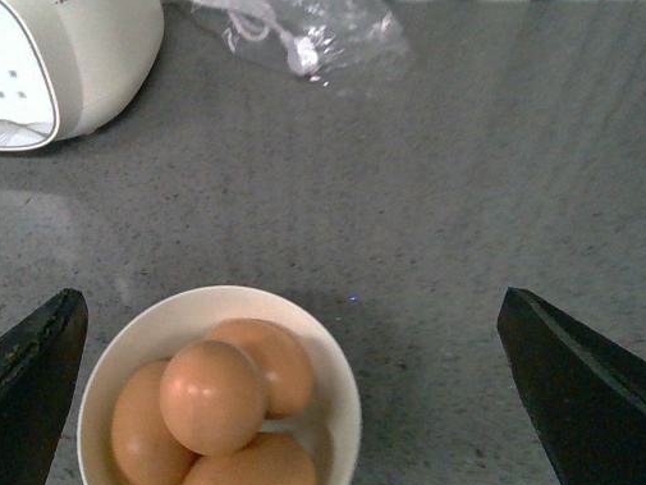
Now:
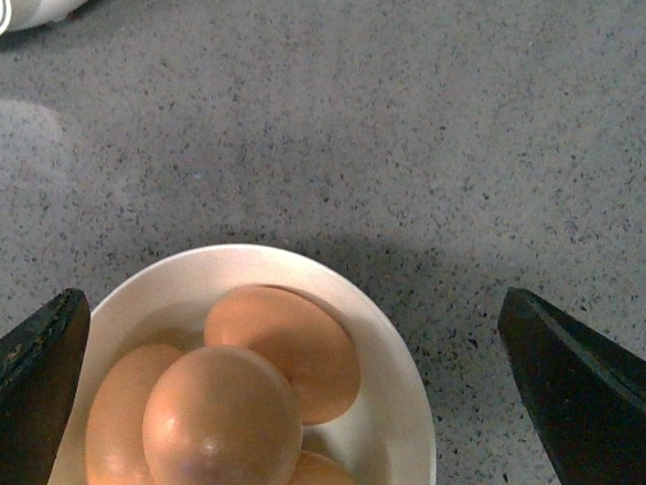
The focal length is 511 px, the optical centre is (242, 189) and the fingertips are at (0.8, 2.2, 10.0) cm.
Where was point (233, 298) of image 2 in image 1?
[220, 326]
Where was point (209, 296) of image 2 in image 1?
[203, 327]
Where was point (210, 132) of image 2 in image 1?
[205, 216]
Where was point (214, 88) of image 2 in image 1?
[208, 184]
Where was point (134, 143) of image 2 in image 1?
[147, 225]
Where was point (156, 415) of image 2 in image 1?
[170, 381]
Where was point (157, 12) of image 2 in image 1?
[165, 128]
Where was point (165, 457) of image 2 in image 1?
[175, 407]
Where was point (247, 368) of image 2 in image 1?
[233, 350]
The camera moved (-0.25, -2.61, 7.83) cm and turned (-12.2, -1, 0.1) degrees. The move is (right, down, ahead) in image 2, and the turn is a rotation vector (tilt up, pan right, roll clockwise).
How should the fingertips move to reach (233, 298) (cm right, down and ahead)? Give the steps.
In image 1: (220, 326)
Lens distortion: small
With the camera's turn undone = (220, 326) rotated by (12.2, 1, -0.1) degrees = (230, 214)
Parallax in y = 214 - 298 = -84 px
Pixels from centre = 214 - 189 = 25 px
Depth = (focal length · move down - pixels from centre · move ahead) / parallax = (511 · (-2.61) - 25 · 7.83) / (-84) = (-1333.71 - 195.75) / (-84) = -1529.46 / (-84) = 18.2 cm
Right of the camera = (x - centre x) · depth / focal length = (233 - 242) · 18.2 / 511 = -0.3 cm
Down from the camera = (y - centre y) · depth / focal length = (298 - 189) · 18.2 / 511 = 3.9 cm
From the fingertips = (right, down, depth) - fingertips = (-0.3, 3.9, 18.2) - (0.8, 2.2, 10.0) = (-1.1, 1.7, 8.2) cm
Between the fingers? no
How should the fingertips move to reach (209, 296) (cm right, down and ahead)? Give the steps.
In image 1: (203, 327)
Lens distortion: small
With the camera's turn undone = (203, 327) rotated by (12.2, 1, -0.1) degrees = (213, 215)
Parallax in y = 215 - 296 = -81 px
Pixels from centre = 215 - 189 = 26 px
Depth = (focal length · move down - pixels from centre · move ahead) / parallax = (511 · (-2.61) - 26 · 7.83) / (-81) = (-1333.71 - 203.58) / (-81) = -1537.29 / (-81) = 19.0 cm
Right of the camera = (x - centre x) · depth / focal length = (209 - 242) · 19.0 / 511 = -1.2 cm
Down from the camera = (y - centre y) · depth / focal length = (296 - 189) · 19.0 / 511 = 4.0 cm
From the fingertips = (right, down, depth) - fingertips = (-1.2, 4.0, 19.0) - (0.8, 2.2, 10.0) = (-2.0, 1.8, 9.0) cm
Between the fingers? no
